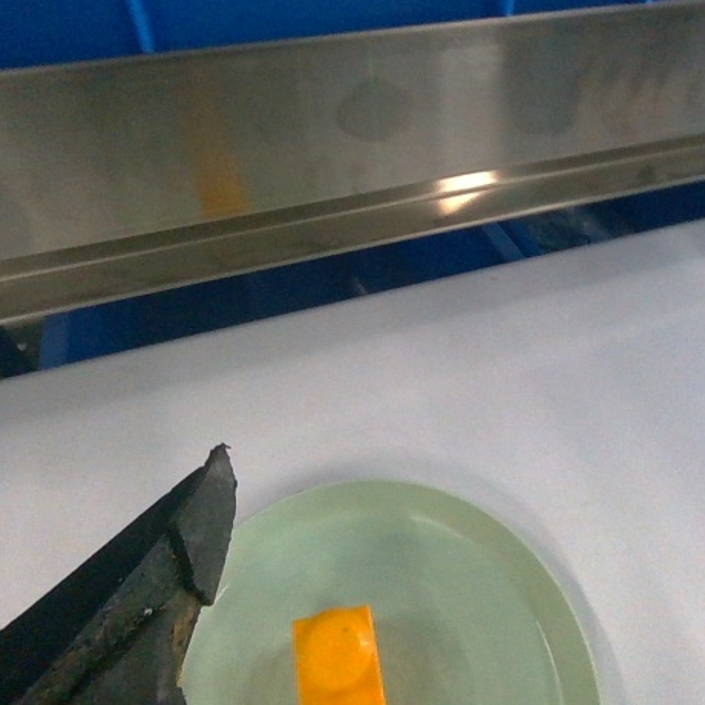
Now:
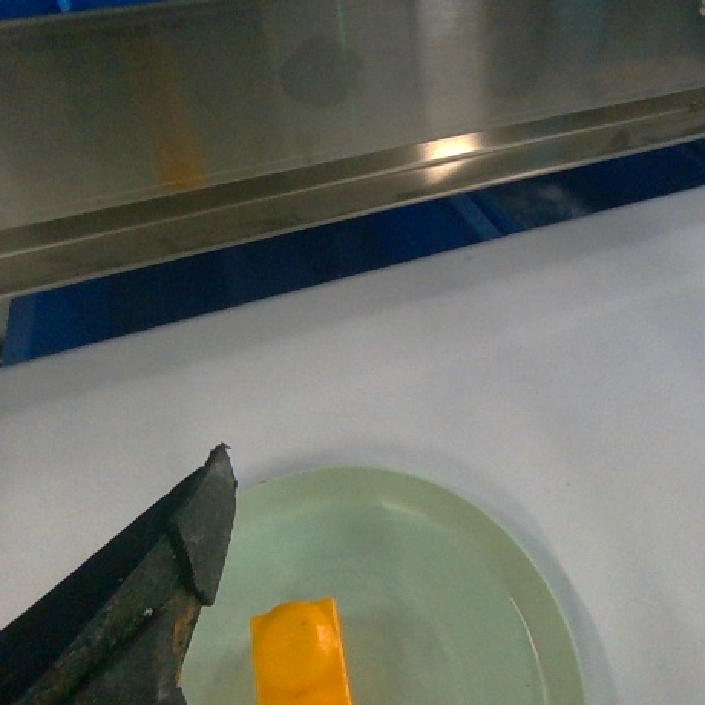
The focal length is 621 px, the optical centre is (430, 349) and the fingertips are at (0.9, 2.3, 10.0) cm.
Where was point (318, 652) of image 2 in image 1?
[357, 656]
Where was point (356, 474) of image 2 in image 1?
[385, 487]
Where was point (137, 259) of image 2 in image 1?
[174, 280]
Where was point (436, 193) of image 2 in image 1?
[473, 221]
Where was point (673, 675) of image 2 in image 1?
[680, 682]
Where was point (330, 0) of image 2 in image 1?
[388, 46]
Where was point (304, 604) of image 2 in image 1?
[344, 611]
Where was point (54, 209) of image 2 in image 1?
[89, 234]
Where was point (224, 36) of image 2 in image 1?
[284, 77]
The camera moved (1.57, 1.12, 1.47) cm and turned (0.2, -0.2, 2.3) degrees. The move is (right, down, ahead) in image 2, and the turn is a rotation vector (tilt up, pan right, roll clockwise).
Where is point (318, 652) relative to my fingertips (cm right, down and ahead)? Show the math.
Same point in image 1: (357, 656)
Lens distortion: small
Corrected for the turn = (357, 656) rotated by (-0.2, 0.2, -2.3) degrees = (372, 661)
Parallax in x = 372 - 318 = 54 px
Pixels from centre = 372 - 430 = -58 px
Depth = (focal length × move right - pixels from centre × move ahead) / parallax = (621 × 1.57 - (-58) × 1.47) / 54 = (974.97 - (-85.26)) / 54 = 1060.23 / 54 = 19.6 cm
Right of the camera = (x - centre x) × depth / focal length = (318 - 430) × 19.6 / 621 = -3.5 cm
Down from the camera = (y - centre y) × depth / focal length = (652 - 349) × 19.6 / 621 = 9.6 cm
Offset = (right, down, depth) - fingertips = (-3.5, 9.6, 19.6) - (0.9, 2.3, 10.0) = (-4.4, 7.3, 9.6) cm
Is that point where the fingertips would close? no
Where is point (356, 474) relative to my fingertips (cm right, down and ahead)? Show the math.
Same point in image 1: (385, 487)
Lens distortion: small
Corrected for the turn = (385, 487) rotated by (-0.2, 0.2, -2.3) degrees = (393, 491)
Parallax in x = 393 - 356 = 37 px
Pixels from centre = 393 - 430 = -37 px
Depth = (focal length × move right - pixels from centre × move ahead) / parallax = (621 × 1.57 - (-37) × 1.47) / 37 = (974.97 - (-54.39)) / 37 = 1029.36 / 37 = 27.8 cm
Right of the camera = (x - centre x) × depth / focal length = (356 - 430) × 27.8 / 621 = -3.3 cm
Down from the camera = (y - centre y) × depth / focal length = (474 - 349) × 27.8 / 621 = 5.6 cm
Offset = (right, down, depth) - fingertips = (-3.3, 5.6, 27.8) - (0.9, 2.3, 10.0) = (-4.2, 3.3, 17.8) cm
Is that point where the fingertips would close? no
